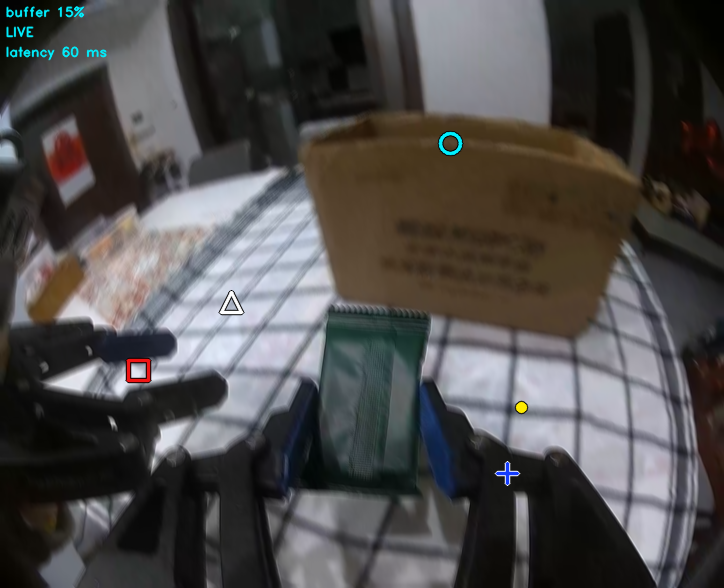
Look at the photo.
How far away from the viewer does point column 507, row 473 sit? 5.8 centimeters
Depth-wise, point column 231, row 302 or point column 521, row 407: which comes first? Point column 521, row 407
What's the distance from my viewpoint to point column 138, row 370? 25.1 centimeters
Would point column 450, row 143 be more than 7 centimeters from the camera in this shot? Yes
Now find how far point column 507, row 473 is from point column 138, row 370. 37.0 centimeters
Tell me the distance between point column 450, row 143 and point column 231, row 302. 28.4 centimeters
